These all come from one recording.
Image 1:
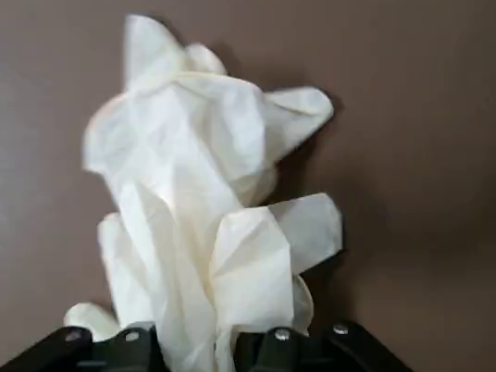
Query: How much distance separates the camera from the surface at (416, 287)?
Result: 17.6 cm
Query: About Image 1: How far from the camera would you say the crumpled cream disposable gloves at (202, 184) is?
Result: 13.6 cm
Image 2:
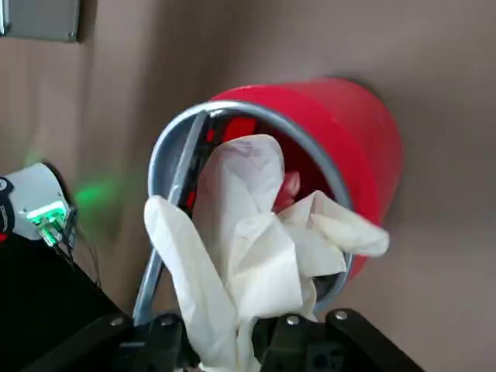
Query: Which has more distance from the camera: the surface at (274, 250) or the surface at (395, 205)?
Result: the surface at (395, 205)
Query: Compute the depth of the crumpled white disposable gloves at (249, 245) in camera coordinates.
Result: 12.5 cm
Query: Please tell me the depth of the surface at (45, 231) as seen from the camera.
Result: 70.8 cm
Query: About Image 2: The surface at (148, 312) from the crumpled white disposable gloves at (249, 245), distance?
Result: 6.2 cm
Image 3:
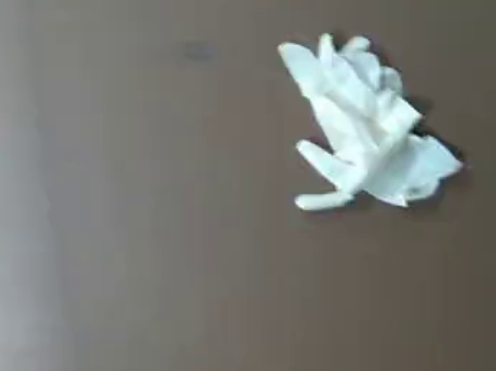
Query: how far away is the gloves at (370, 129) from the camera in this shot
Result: 57.7 cm
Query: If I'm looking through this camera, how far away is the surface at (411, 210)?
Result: 60.2 cm
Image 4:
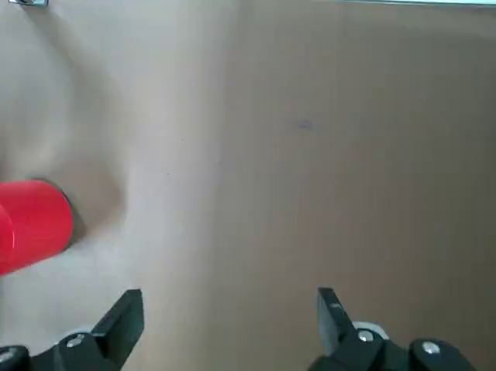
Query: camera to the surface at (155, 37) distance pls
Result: 64.3 cm
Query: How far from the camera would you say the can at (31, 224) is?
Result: 55.8 cm
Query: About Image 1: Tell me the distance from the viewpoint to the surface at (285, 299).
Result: 12.5 cm
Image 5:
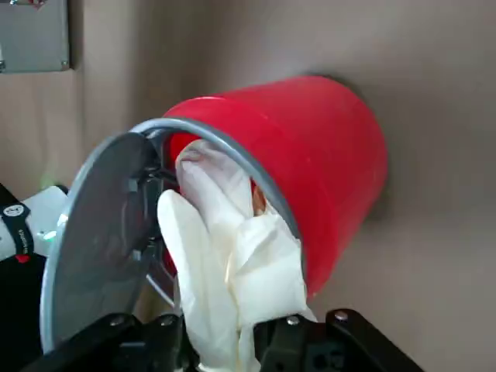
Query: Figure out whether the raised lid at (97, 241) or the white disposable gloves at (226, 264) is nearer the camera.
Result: the white disposable gloves
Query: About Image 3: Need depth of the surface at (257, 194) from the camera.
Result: 59.7 cm
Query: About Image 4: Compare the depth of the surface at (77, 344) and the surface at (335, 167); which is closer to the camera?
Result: the surface at (77, 344)
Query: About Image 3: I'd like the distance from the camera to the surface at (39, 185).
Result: 58.9 cm
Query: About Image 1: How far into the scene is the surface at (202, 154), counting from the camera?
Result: 13.6 cm
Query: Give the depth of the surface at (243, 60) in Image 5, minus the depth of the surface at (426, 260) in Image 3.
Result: -24.0 cm
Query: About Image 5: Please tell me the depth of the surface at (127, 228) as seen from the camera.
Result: 20.2 cm
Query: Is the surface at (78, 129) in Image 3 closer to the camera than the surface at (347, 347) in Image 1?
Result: no
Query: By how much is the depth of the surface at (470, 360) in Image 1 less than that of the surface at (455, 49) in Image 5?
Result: 6.8 cm
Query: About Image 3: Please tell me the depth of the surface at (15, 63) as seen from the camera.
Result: 57.8 cm
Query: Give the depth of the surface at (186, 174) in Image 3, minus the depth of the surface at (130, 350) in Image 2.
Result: 50.3 cm
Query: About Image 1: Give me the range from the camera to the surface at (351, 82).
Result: 15.3 cm
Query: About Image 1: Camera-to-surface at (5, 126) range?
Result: 16.1 cm
